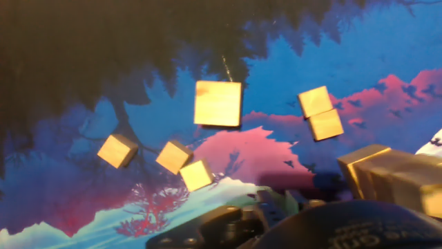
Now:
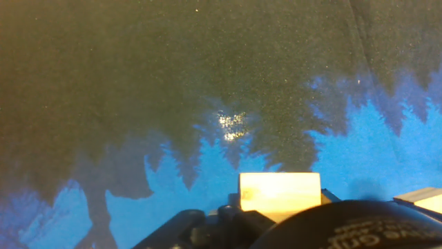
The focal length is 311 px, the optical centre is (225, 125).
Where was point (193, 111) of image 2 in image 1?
[170, 49]
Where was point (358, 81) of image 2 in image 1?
[274, 22]
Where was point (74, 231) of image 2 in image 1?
[108, 125]
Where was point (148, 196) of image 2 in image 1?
[148, 103]
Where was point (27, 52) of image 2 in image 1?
[65, 19]
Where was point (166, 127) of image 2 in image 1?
[154, 61]
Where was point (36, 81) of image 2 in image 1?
[73, 38]
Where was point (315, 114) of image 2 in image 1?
[247, 46]
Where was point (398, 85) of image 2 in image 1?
[301, 23]
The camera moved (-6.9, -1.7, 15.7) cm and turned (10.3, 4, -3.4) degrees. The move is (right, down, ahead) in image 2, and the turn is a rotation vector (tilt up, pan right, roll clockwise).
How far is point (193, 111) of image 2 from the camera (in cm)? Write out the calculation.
In image 1: (170, 49)
Lens distortion: small
Corrected for the turn = (170, 49) rotated by (-10.3, -4, 3.4) degrees = (152, 102)
Parallax in x = 152 - 193 = -41 px
Pixels from centre = 152 - 225 = -73 px
Depth = (focal length * move right - pixels from centre * move ahead) / parallax = (311 * (-6.9) - (-73) * 15.7) / (-41) = (-2145.9 - (-1146.1)) / (-41) = -999.8 / (-41) = 24.4 cm
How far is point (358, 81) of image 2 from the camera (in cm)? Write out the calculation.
In image 1: (274, 22)
Lens distortion: small
Corrected for the turn = (274, 22) rotated by (-10.3, -4, 3.4) degrees = (254, 84)
Parallax in x = 254 - 358 = -104 px
Pixels from centre = 254 - 225 = 29 px
Depth = (focal length * move right - pixels from centre * move ahead) / parallax = (311 * (-6.9) - 29 * 15.7) / (-104) = (-2145.9 - 455.3) / (-104) = -2601.2 / (-104) = 25.0 cm
